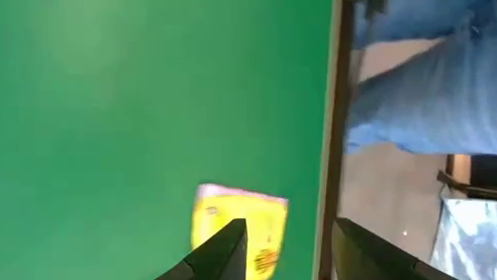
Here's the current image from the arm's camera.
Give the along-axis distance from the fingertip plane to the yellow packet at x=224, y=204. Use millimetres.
149
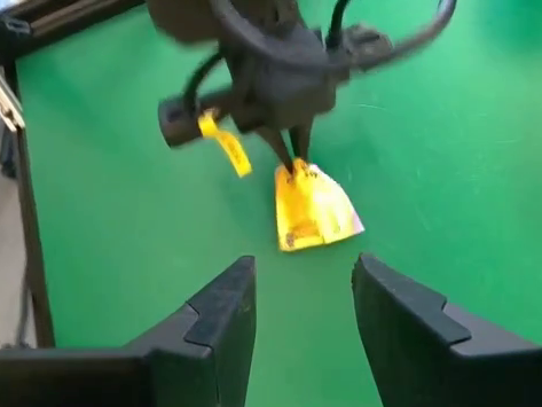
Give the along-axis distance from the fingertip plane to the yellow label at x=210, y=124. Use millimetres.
170
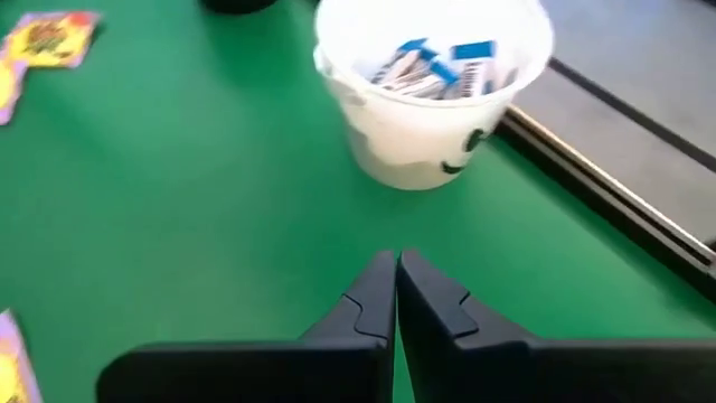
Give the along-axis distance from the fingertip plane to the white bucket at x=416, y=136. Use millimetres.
128
